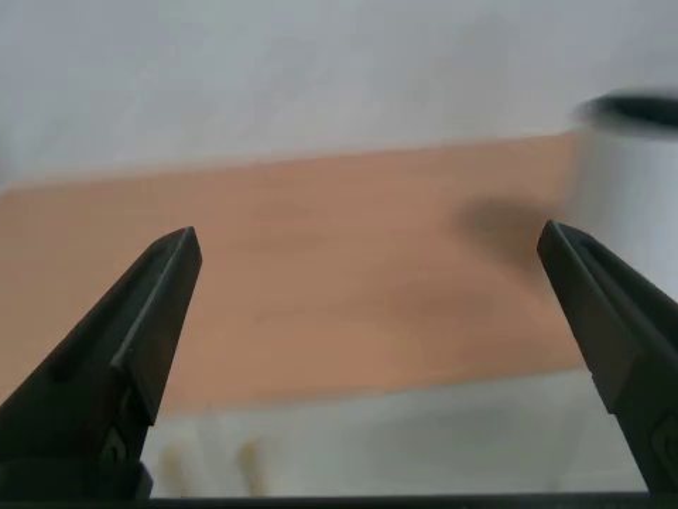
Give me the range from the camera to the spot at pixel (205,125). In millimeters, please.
around 875 mm
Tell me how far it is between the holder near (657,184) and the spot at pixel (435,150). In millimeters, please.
around 553 mm
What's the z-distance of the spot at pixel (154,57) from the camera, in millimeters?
around 801 mm
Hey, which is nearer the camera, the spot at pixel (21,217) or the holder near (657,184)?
the holder near (657,184)
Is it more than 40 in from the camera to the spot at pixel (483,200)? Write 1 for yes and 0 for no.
0
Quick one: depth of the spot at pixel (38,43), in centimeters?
around 76.9 cm
